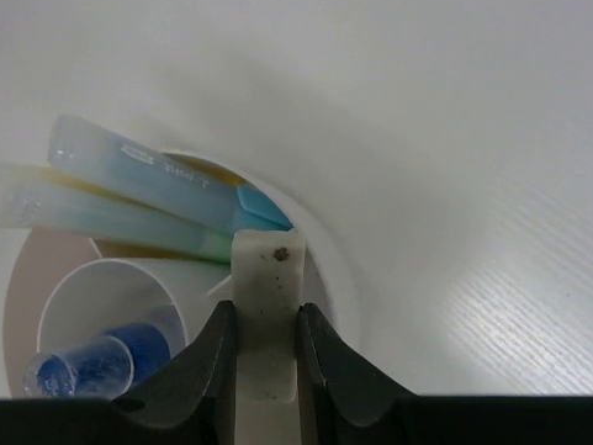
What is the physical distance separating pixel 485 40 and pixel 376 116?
0.212 ft

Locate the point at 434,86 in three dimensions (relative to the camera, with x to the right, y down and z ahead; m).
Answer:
(0.071, -0.070, 0.256)

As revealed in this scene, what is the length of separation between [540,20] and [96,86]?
258mm

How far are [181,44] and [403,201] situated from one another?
0.541ft

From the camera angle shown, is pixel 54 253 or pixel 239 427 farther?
pixel 54 253

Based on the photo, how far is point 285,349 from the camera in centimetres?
14.3

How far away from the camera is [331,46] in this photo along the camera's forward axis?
0.272 meters

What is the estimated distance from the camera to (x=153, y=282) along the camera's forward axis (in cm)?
17.2

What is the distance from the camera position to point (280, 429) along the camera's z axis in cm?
16.9

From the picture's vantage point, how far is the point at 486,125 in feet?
0.812

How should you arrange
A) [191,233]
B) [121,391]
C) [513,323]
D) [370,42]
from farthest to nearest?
1. [370,42]
2. [513,323]
3. [191,233]
4. [121,391]

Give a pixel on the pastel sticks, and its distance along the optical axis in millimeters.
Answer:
[96, 213], 158 millimeters

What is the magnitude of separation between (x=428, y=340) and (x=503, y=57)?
5.78 inches

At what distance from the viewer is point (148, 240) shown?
6.78 inches

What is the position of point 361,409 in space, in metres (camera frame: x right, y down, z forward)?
(0.009, 0.027, 0.069)

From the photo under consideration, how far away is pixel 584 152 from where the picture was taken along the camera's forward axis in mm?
235

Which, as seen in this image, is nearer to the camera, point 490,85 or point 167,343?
point 167,343

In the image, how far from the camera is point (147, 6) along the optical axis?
307 millimetres
